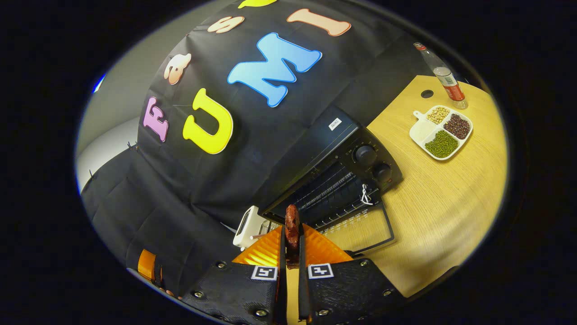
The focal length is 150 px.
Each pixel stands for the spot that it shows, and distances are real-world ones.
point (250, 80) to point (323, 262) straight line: 63.3cm
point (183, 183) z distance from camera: 79.6cm
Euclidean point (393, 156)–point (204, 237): 134.5cm
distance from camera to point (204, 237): 91.3cm
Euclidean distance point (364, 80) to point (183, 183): 119.1cm
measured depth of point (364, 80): 39.4cm
